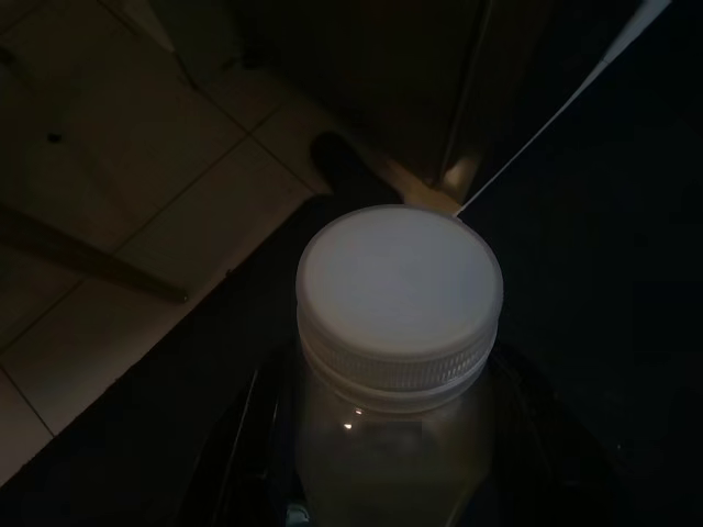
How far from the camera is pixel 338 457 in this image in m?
0.084

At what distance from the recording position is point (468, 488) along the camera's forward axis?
0.283ft

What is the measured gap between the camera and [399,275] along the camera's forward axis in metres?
0.080

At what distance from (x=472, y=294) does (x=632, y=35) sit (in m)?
0.545

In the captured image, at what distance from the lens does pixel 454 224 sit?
9.2 cm

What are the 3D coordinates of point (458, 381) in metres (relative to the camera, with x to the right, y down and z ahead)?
(0.018, 0.021, 0.076)

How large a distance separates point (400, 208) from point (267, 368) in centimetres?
4.4

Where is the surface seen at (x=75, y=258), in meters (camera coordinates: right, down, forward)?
(-0.197, 0.000, 0.316)

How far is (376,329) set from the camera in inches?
2.82

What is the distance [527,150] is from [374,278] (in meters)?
0.429

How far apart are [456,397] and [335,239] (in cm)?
3.7

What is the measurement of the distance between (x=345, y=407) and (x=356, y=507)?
25 millimetres

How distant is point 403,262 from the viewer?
82 mm

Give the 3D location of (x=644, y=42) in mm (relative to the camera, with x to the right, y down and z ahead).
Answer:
(313, -231, 475)

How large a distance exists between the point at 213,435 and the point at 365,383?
1.07 inches

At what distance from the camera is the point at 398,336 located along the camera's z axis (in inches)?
2.78

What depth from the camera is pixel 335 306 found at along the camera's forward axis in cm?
7.5

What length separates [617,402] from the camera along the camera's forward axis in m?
0.376
